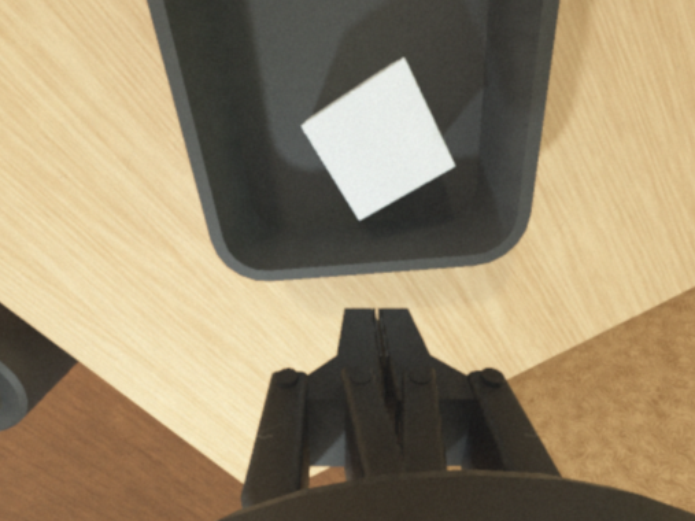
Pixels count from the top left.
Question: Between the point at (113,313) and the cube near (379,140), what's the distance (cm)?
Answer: around 21.8 centimetres

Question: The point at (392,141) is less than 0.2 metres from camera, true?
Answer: yes

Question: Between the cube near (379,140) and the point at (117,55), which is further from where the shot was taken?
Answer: the point at (117,55)

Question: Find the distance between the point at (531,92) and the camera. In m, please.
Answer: around 0.139 metres

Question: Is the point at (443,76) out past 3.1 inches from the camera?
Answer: yes

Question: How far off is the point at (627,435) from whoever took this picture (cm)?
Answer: around 50.4 centimetres

